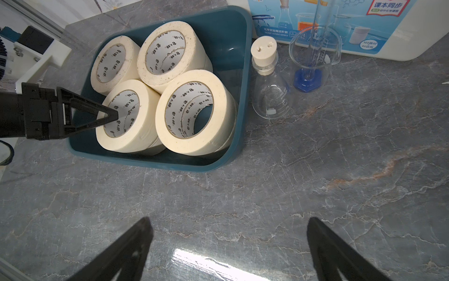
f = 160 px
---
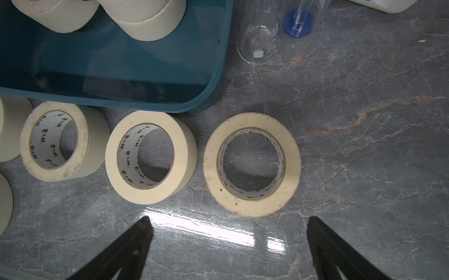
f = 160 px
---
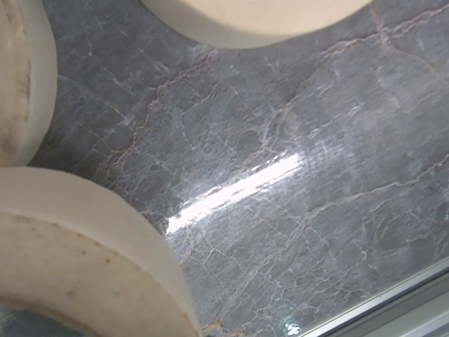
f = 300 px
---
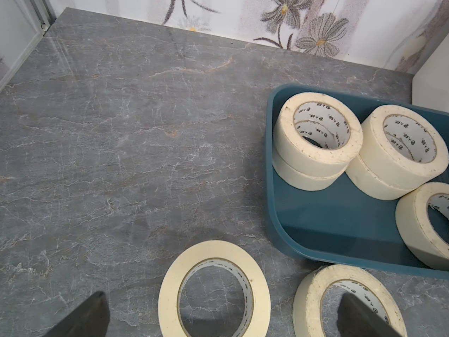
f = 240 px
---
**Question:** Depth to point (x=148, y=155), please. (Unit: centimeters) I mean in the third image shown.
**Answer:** roughly 12.8 cm

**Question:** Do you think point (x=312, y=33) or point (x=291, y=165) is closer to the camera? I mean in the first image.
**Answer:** point (x=312, y=33)

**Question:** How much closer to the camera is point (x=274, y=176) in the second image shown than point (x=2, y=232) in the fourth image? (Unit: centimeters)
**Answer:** 5.5 cm

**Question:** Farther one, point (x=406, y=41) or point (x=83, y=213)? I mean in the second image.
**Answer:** point (x=83, y=213)

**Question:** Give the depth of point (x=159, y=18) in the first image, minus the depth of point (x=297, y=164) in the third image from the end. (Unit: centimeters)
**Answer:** 26.2 cm

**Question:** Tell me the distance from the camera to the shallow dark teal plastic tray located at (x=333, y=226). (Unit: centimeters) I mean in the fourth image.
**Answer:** roughly 33.7 cm

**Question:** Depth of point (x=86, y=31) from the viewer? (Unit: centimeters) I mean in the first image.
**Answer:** roughly 56.5 cm

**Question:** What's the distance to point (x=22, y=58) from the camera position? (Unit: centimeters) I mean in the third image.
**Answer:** roughly 7.6 cm

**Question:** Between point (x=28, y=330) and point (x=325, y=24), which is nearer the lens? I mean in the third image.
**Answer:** point (x=325, y=24)

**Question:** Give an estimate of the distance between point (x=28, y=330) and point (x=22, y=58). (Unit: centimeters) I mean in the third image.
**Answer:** roughly 12.3 cm

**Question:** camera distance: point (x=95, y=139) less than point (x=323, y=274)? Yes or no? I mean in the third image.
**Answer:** yes

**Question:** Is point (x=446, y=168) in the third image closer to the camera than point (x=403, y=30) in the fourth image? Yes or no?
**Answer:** yes

